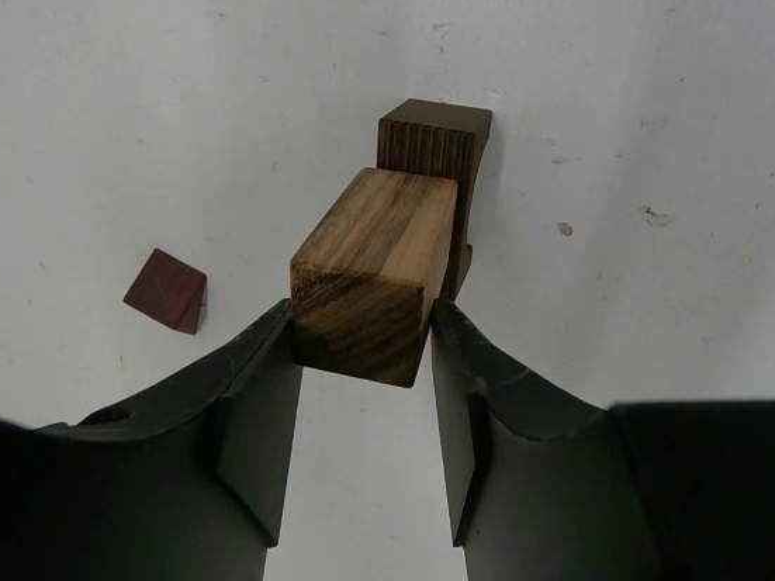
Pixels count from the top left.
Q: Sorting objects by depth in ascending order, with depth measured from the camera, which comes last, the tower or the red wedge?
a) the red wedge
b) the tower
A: a) the red wedge
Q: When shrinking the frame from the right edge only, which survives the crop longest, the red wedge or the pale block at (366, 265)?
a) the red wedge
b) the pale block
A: a) the red wedge
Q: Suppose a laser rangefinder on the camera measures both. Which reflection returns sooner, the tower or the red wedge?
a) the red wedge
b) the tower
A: b) the tower
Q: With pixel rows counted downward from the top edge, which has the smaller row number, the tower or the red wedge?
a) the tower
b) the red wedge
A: a) the tower
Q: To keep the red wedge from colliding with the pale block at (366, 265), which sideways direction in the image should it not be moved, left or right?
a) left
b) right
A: b) right
